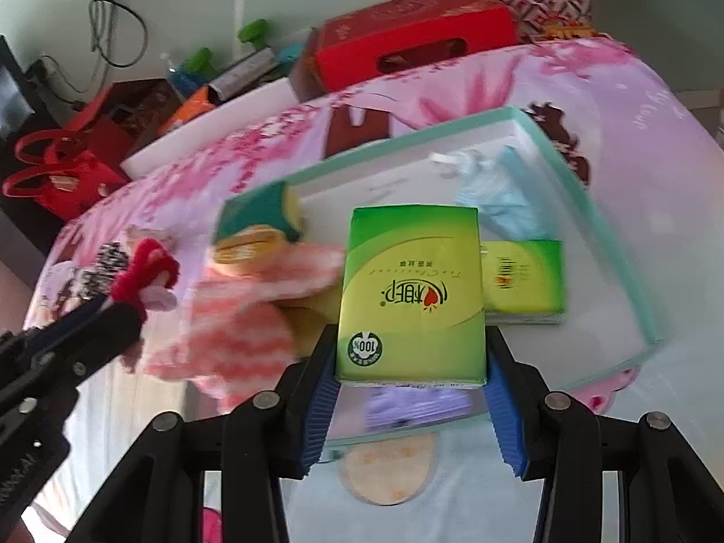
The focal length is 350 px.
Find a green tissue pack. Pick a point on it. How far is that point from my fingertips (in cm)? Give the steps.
Where the fingertips would meet: at (410, 337), depth ≈ 12.9 cm
Green tissue pack: at (412, 305), depth ≈ 10.9 cm
Ahead = object depth - fingertip depth = 10.9 - 12.9 = -2.0 cm
Right of the fingertips ≈ 0.0 cm
Down from the fingertips ≈ -1.6 cm
Distance = sqrt(ahead^2 + right^2 + down^2) = sqrt((-2.0)^2 + 0.0^2 + (-1.6)^2) = 2.6 cm
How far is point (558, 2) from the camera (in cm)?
50.6
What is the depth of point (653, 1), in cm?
63.5
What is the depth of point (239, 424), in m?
0.07
